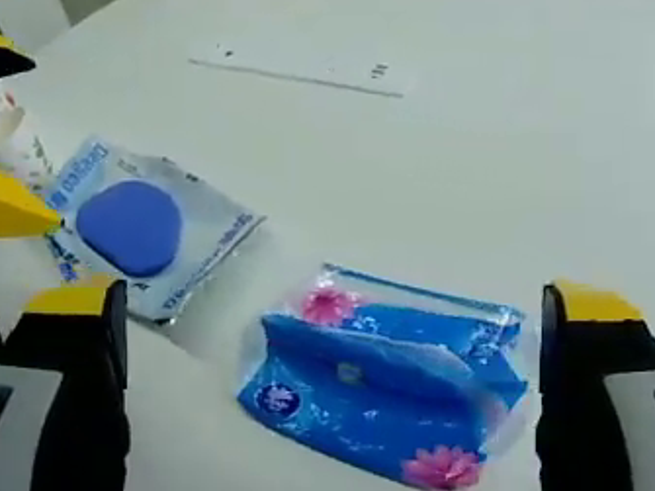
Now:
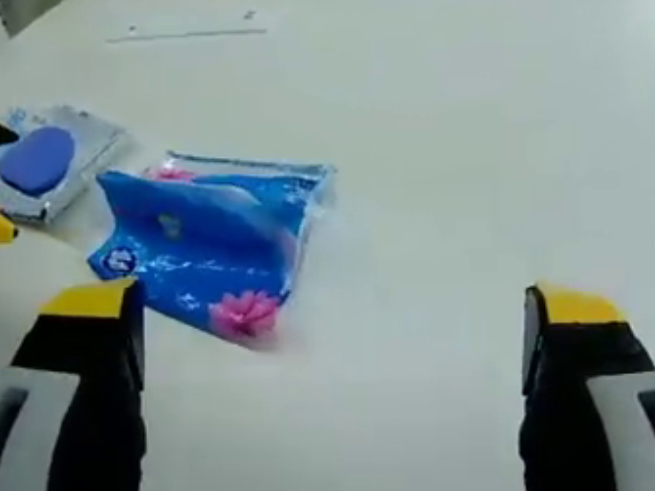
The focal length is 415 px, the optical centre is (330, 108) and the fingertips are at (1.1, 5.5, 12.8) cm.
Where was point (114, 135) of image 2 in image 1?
[242, 224]
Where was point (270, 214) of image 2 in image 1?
[483, 383]
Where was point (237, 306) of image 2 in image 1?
[434, 463]
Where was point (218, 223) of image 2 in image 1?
[411, 380]
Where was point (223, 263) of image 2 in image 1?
[410, 414]
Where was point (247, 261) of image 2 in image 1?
[438, 415]
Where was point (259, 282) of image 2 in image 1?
[451, 436]
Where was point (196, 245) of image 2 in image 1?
[376, 393]
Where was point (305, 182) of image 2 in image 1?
[492, 327]
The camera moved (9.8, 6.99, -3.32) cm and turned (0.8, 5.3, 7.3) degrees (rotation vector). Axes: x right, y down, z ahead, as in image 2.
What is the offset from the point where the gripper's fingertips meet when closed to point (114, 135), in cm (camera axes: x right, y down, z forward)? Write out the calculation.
Match in image 1: (242, 224)
Lens distortion: noticeable, but triangulation still works here
Corrected for the turn = (242, 224) rotated by (-0.8, -5.3, -7.3) degrees = (217, 246)
Shift in y = 246 - 135 = 111 px
Pixels from centre = 246 - 108 = 138 px
Depth = (focal length × move down - pixels from centre × move ahead) / shift = (415 × 6.99 - 138 × (-3.32)) / 111 = (2900.85 - (-458.16)) / 111 = 3359.01 / 111 = 30.3 cm
Right of the camera ≈ -17.5 cm
Down from the camera ≈ 2.3 cm
Offset = (right, down, depth) - fingertips = (-17.5, 2.3, 30.3) - (1.1, 5.5, 12.8) = (-18.6, -3.2, 17.5) cm
Would the fingertips close on that exact spot? no
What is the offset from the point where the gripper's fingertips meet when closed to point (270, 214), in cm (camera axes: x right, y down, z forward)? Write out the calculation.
Match in image 1: (483, 383)
Lens distortion: too large to triangulate
Estimated depth ≈ 19.4 cm
Right of the camera ≈ -2.9 cm
Down from the camera ≈ 5.1 cm
Offset = (right, down, depth) - fingertips = (-2.9, 5.1, 19.4) - (1.1, 5.5, 12.8) = (-4.0, -0.4, 6.6) cm
Would the fingertips close on that exact spot? no
